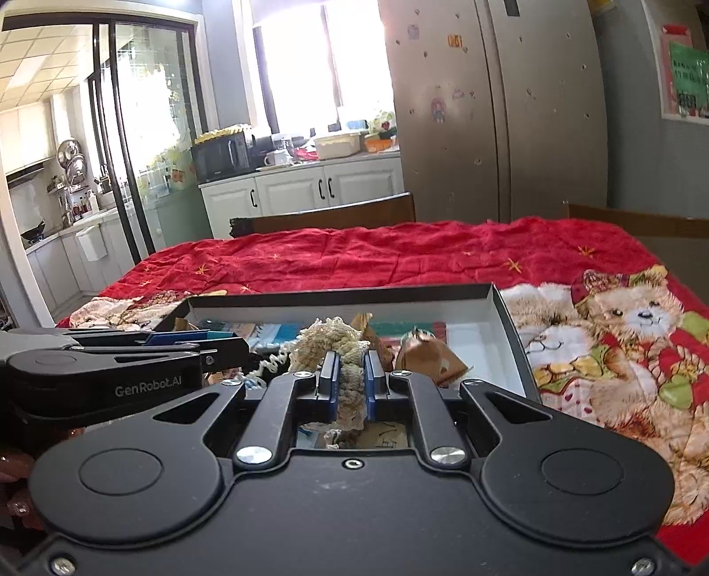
- camera range to the spot at x=330, y=336 (cm): 15.9
- viewer distance to the spot at x=416, y=75 (cm): 110.2
- depth of the spot at x=430, y=370 (cm): 20.5
- front-most of the spot at x=473, y=357, the spot at x=352, y=388: spot at x=352, y=388
- the spot at x=337, y=46 rearward offset from the spot at x=515, y=114 (cm): 74.5
